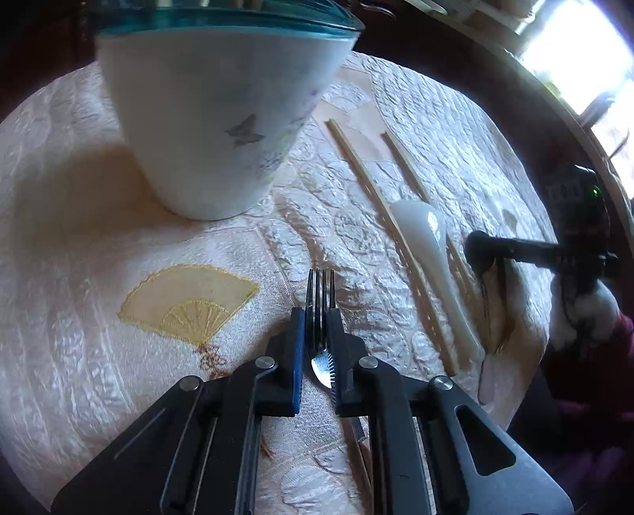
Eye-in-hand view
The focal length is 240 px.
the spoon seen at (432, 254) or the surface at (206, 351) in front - The surface at (206, 351).
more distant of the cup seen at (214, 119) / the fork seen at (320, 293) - The fork.
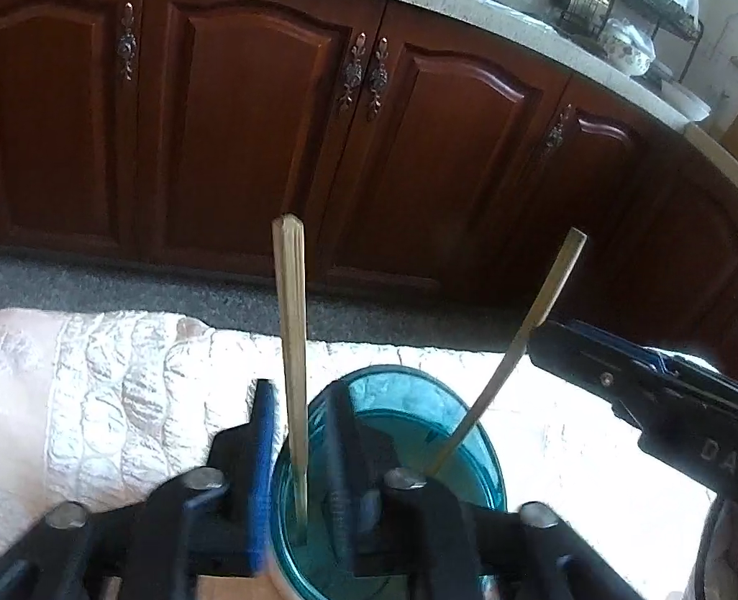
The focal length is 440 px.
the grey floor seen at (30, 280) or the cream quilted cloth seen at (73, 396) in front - The cream quilted cloth.
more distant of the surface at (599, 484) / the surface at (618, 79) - The surface at (618, 79).
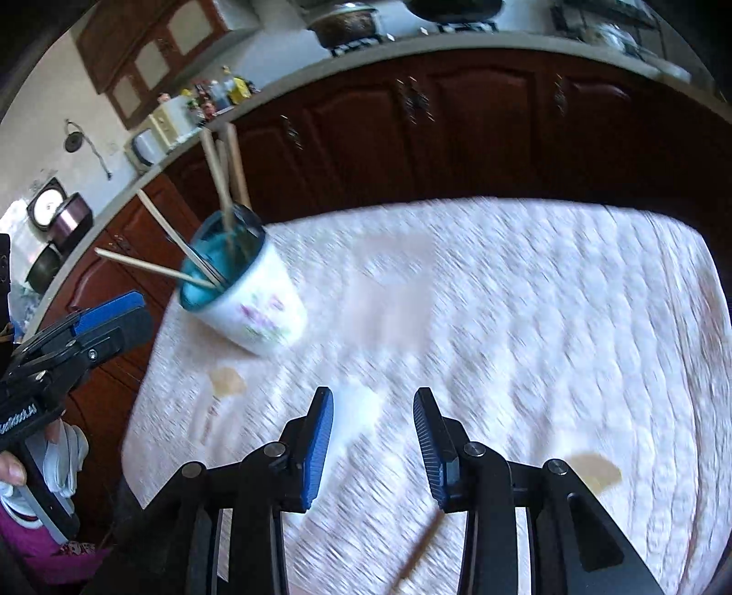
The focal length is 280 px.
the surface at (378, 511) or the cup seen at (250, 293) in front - The surface at (378, 511).
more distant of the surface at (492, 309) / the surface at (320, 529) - The surface at (492, 309).
